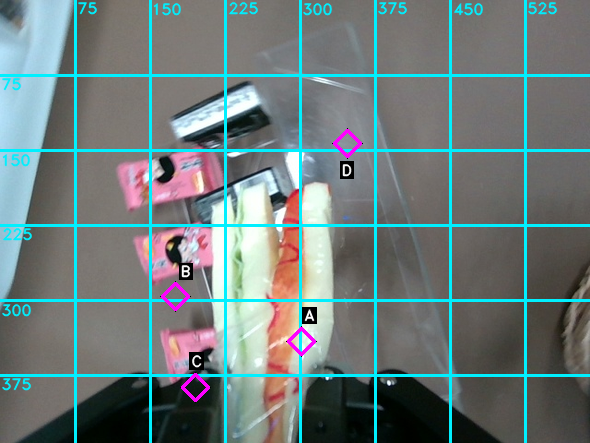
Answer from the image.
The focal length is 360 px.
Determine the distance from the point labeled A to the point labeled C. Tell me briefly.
Roughly 0.036 meters in a straight line.

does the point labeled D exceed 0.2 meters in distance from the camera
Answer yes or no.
Yes.

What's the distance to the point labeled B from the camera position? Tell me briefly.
Approximately 0.457 meters.

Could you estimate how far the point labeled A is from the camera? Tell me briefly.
Close to 0.120 meters.

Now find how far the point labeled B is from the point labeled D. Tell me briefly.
Looks like 0.312 meters.

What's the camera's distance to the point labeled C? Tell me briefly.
The depth is 0.102 meters.

